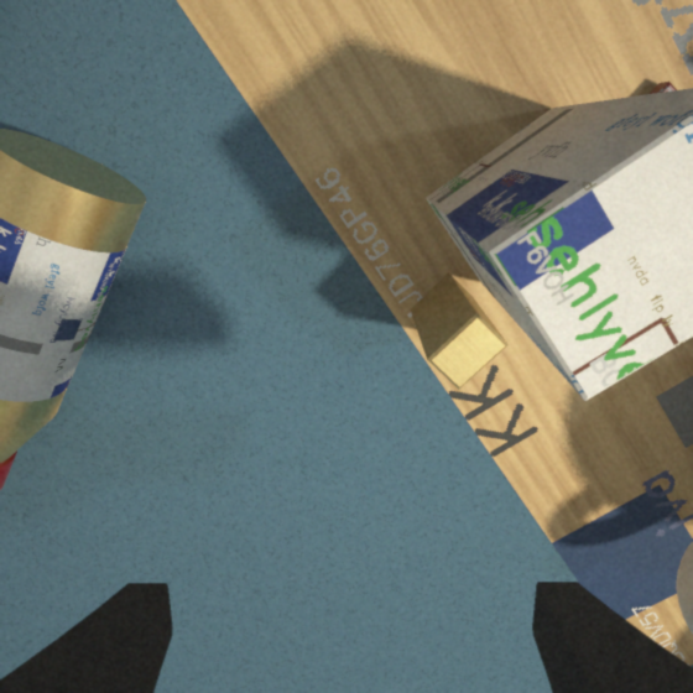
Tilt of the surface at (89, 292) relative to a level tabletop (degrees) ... 67
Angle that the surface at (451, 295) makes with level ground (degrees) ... 90
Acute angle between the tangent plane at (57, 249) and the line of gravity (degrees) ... 60
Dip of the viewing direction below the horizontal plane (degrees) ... 72
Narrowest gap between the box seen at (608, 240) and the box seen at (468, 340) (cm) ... 0.5
